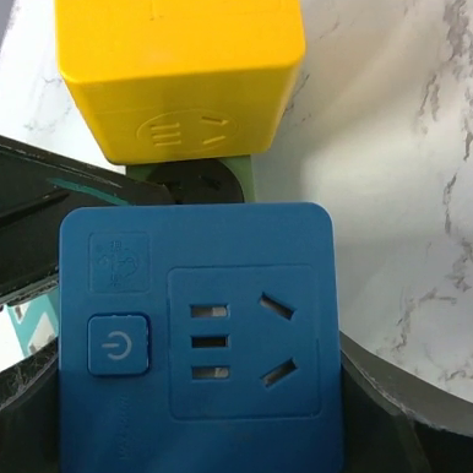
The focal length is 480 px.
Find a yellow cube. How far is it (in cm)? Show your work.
Location: (175, 60)
Endpoints: (58, 63), (300, 63)
Apparent span = 300 - 58 = 242 px
True span ~ 5.9 cm
Distance = focal length * true span / apparent span = 480 * 5.9 / 242 = 11.7 cm
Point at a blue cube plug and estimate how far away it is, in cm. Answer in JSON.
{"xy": [200, 330], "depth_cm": 9.9}
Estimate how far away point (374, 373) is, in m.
0.097
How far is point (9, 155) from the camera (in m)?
0.153
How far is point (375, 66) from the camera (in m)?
0.161
